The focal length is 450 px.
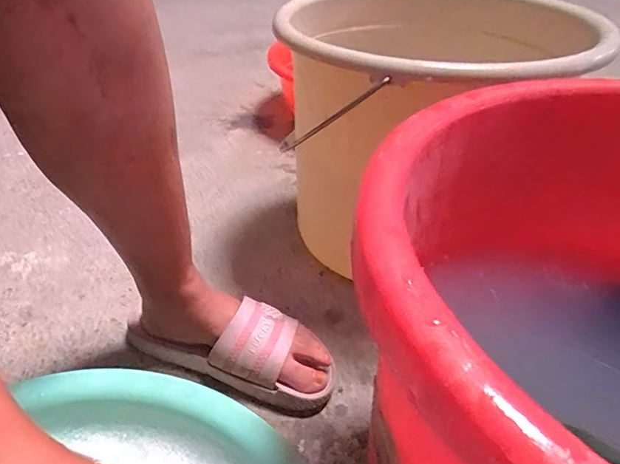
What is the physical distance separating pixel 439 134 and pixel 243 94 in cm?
88.6

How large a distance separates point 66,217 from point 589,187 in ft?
2.170

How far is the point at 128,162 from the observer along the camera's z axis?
297 mm

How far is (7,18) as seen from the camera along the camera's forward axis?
209 millimetres

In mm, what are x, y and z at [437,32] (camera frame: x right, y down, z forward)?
(171, -271, 670)

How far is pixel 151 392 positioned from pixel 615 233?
1.257 ft

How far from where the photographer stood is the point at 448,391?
139 millimetres

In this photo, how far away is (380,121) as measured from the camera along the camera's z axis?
1.355 feet

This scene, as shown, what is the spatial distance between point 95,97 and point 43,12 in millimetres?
53

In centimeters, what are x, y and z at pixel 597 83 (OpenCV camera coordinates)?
(18.9, -9.7, 33.5)

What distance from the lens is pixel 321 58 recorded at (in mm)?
418

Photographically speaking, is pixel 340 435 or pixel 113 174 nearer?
pixel 113 174

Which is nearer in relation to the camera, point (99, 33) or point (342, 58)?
point (99, 33)

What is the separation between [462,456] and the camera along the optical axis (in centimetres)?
13.9

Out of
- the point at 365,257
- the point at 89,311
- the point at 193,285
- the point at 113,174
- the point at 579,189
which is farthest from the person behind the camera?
the point at 89,311

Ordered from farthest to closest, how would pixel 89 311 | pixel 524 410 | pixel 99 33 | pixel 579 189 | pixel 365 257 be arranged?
pixel 89 311, pixel 579 189, pixel 99 33, pixel 365 257, pixel 524 410

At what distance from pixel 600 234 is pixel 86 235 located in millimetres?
627

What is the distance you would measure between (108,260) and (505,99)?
518 mm

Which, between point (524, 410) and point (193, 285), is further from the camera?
point (193, 285)

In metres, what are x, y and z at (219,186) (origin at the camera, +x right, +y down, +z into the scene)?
(-0.156, -0.076, 0.765)

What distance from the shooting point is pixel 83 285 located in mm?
559

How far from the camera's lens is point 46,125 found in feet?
0.855

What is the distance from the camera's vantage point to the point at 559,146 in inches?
13.82
